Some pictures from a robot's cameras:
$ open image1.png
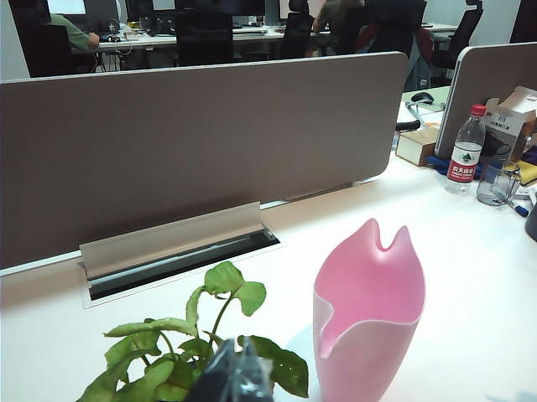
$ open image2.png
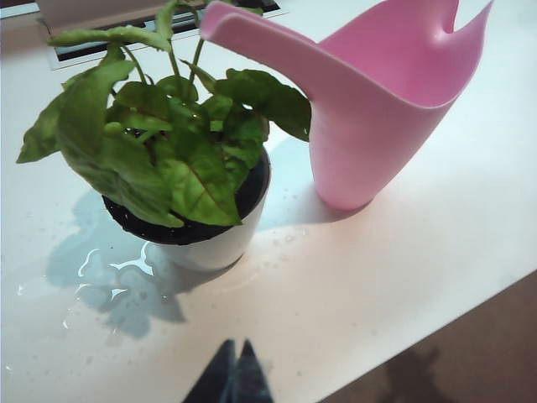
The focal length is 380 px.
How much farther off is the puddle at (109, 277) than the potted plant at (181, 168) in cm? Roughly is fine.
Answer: ~18 centimeters
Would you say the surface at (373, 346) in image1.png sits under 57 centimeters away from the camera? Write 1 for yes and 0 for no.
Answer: 1
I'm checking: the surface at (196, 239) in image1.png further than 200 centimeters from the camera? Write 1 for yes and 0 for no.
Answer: 0
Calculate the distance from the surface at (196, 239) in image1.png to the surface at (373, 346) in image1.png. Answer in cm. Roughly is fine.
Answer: ~53 centimeters
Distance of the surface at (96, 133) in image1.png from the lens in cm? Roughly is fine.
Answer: ~66 centimeters
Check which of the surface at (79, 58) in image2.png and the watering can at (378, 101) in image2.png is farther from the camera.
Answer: The surface at (79, 58) in image2.png
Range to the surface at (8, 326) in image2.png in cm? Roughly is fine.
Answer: ~37 centimeters
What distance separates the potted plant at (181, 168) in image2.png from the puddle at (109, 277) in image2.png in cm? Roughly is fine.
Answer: ~24 centimeters
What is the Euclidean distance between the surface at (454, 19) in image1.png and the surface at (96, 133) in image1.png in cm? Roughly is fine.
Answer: ~446 centimeters
